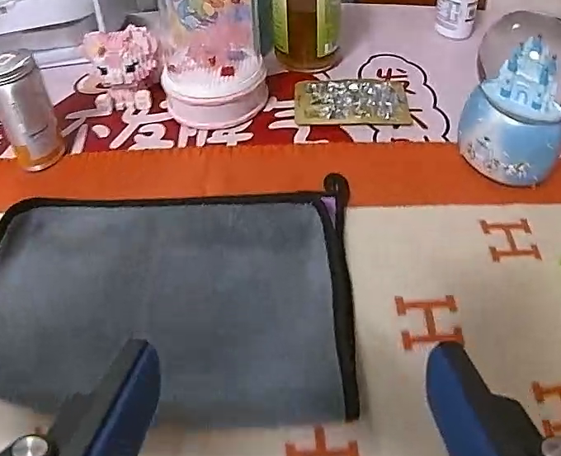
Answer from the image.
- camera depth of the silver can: 40.9 centimetres.
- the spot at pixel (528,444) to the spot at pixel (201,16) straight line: 45.1 centimetres.
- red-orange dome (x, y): Can't see any red-orange dome.
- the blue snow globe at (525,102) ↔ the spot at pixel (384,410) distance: 27.4 centimetres.
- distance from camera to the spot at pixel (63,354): 32.1 centimetres.
